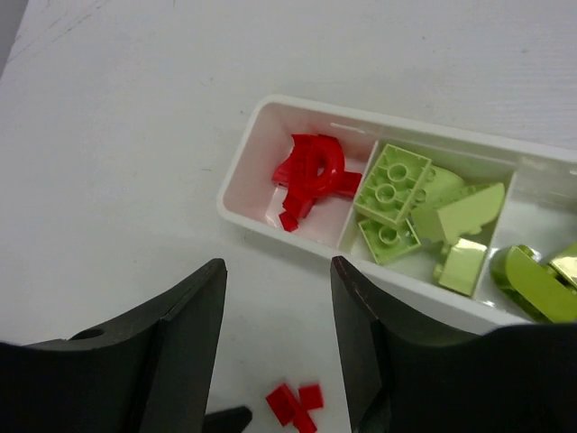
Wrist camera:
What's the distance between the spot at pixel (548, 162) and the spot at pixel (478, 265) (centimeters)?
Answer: 6.8 cm.
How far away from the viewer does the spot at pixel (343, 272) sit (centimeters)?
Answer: 12.0 cm.
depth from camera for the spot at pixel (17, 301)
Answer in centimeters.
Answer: 39.5 cm.
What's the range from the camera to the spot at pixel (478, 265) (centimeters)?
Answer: 21.0 cm.
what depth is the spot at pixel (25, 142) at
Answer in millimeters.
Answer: 458 mm.
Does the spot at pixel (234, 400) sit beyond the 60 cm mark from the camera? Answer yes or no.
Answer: No.
